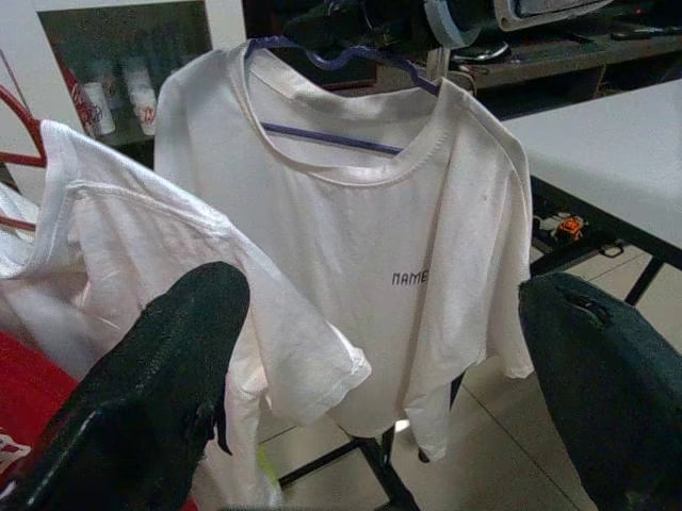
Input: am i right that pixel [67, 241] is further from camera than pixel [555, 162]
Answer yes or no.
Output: No
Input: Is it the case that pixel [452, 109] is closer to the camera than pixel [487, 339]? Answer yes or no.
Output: Yes
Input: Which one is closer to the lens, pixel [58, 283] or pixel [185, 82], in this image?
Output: Pixel [58, 283]
